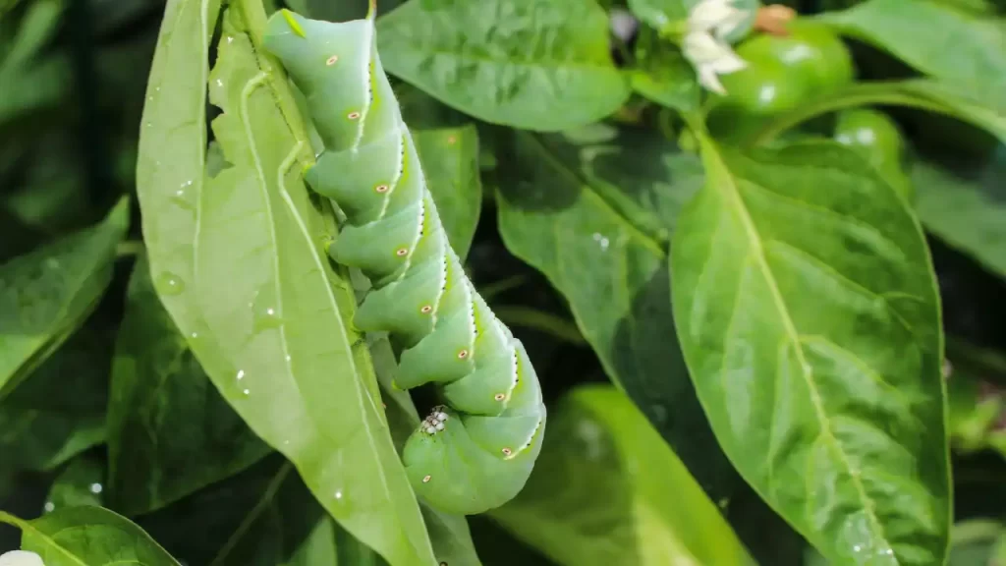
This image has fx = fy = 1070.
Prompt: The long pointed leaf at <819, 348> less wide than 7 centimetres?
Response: yes

